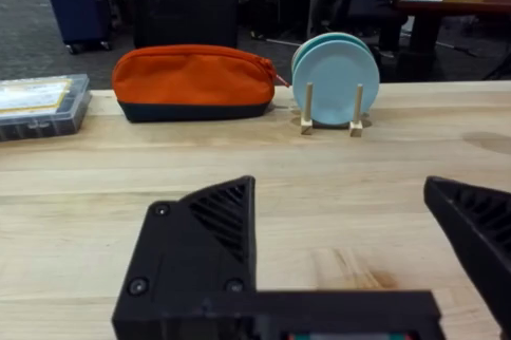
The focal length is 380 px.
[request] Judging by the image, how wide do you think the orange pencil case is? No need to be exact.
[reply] 11 centimetres
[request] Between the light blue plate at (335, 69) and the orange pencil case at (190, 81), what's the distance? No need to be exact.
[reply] 20 centimetres
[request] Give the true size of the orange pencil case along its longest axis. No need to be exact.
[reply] 23 centimetres
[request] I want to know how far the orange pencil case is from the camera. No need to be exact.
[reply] 55 centimetres
